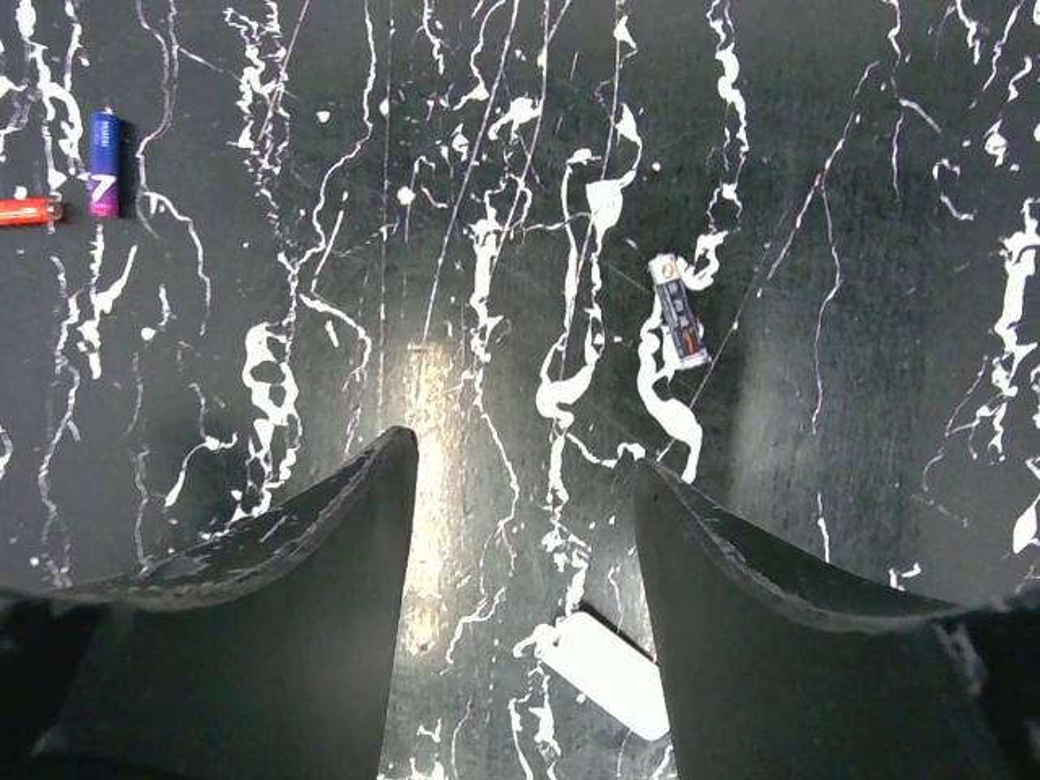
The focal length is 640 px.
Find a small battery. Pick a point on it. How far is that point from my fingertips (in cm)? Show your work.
Where the fingertips would meet: at (518, 480), depth: about 14.9 cm
Small battery: at (103, 122), depth: about 27.1 cm
Ahead = object depth - fingertip depth = 27.1 - 14.9 = 12.2 cm
Right of the fingertips: about -18.0 cm
Down from the fingertips: about -13.7 cm
Total distance = sqrt(ahead^2 + right^2 + down^2) = sqrt(12.2^2 + (-18.0)^2 + (-13.7)^2) = 25.7 cm
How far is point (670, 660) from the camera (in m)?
0.115
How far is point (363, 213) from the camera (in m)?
0.261
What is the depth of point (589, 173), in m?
0.242
